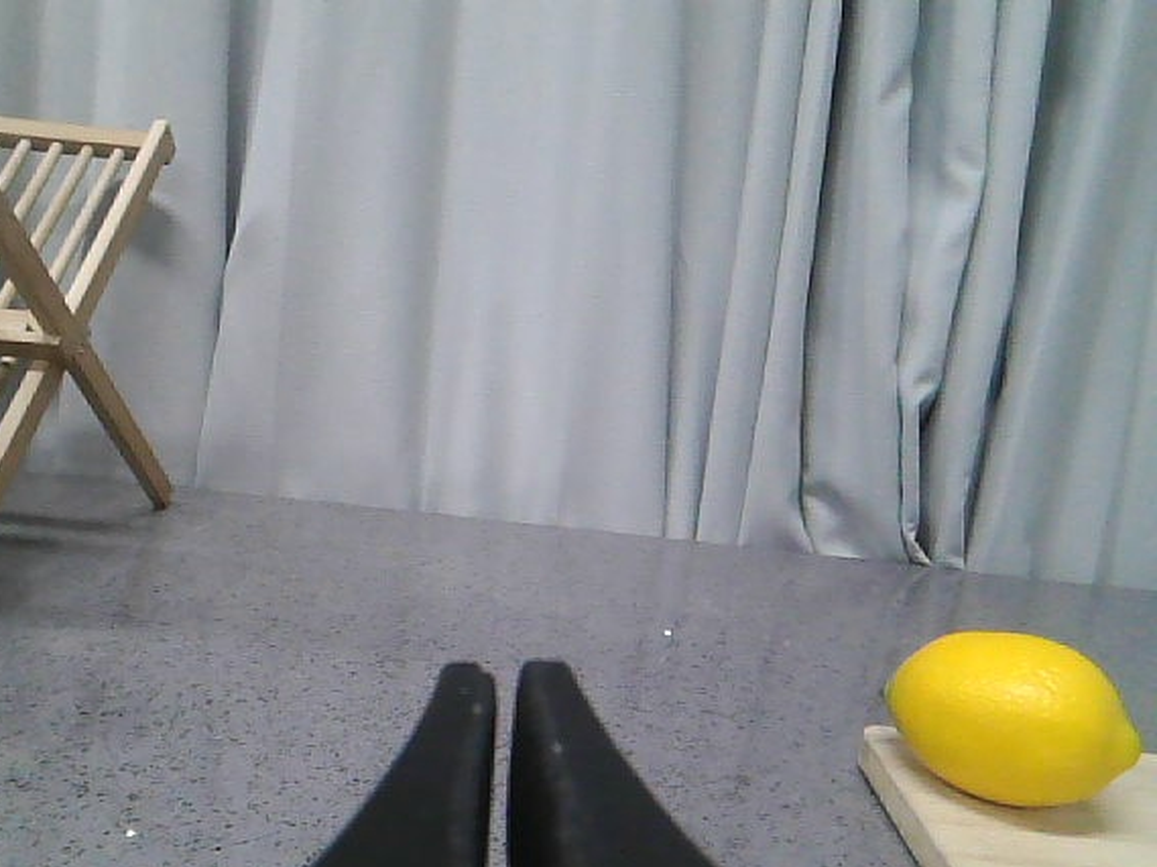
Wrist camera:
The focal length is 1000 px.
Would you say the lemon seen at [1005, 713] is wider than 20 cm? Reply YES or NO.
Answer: NO.
